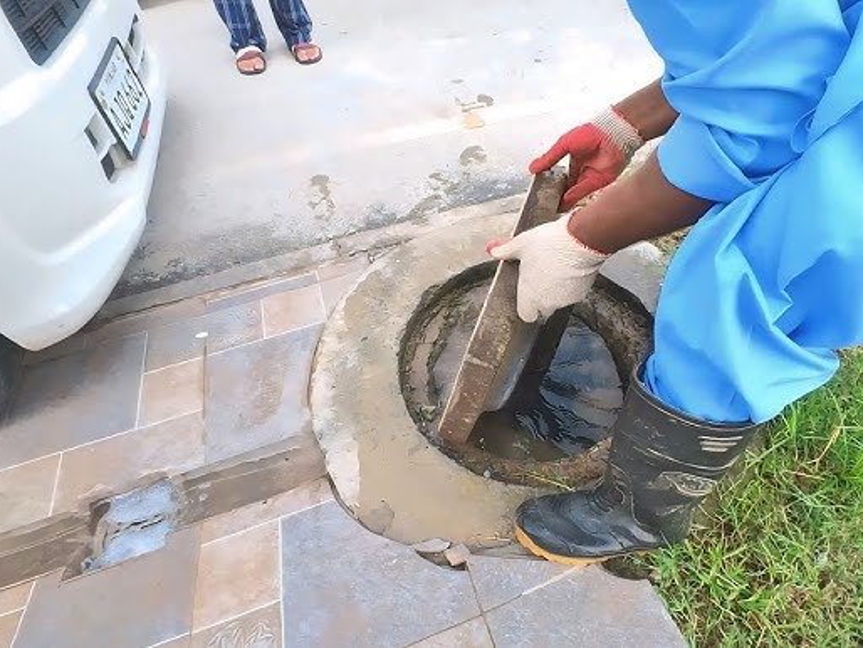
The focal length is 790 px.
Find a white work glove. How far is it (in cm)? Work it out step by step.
Location: (549, 269)
Endpoints: (521, 318), (568, 215)
Span in pixels = √((568 - 521)² + (318 - 215)²) = 113 px
Actual span ≈ 16.4 cm
Depth = focal length · actual span / span in pixels = 790 · 16.4 / 113 = 114.7 cm
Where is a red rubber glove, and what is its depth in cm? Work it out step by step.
Location: (591, 155)
Endpoints: (533, 173), (632, 126)
Span in pixels = √((632 - 533)² + (173 - 126)²) = 110 px
Actual span ≈ 17.5 cm
Depth = focal length · actual span / span in pixels = 790 · 17.5 / 110 = 125.7 cm
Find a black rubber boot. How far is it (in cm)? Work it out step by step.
Location: (635, 486)
Endpoints: (538, 554), (756, 425)
Span in pixels = √((756 - 538)² + (554 - 425)²) = 253 px
Actual span ≈ 36.1 cm
Depth = focal length · actual span / span in pixels = 790 · 36.1 / 253 = 112.7 cm
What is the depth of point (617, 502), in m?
1.168
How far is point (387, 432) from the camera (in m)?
1.304
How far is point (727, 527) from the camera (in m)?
1.259
